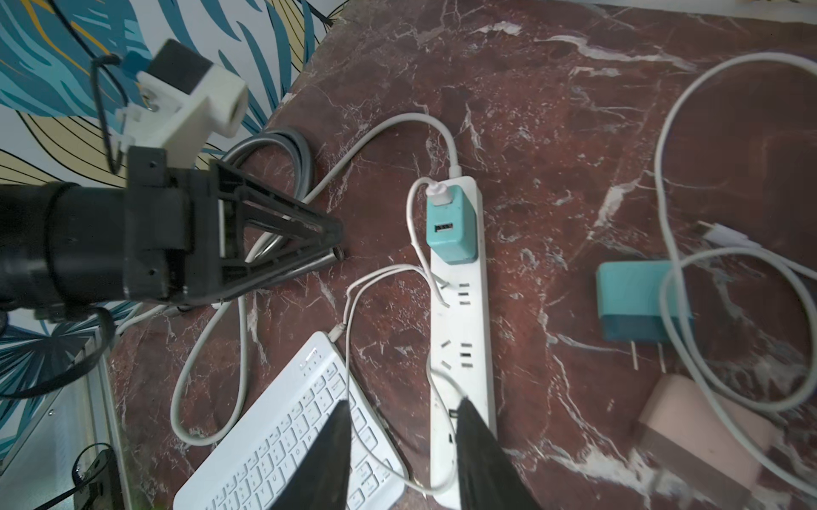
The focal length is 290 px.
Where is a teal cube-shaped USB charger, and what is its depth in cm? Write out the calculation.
Location: (628, 282)
Endpoints: (633, 261), (633, 341)
Size in the image = 341 - 261 = 80 px
True size ~ 4.5 cm
Depth = focal length * true size / size in the image = 290 * 4.5 / 80 = 16.3 cm
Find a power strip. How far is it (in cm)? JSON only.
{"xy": [461, 333], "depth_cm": 21.0}
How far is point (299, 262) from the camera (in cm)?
17.2
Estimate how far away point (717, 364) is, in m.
0.168
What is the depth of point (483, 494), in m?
0.066
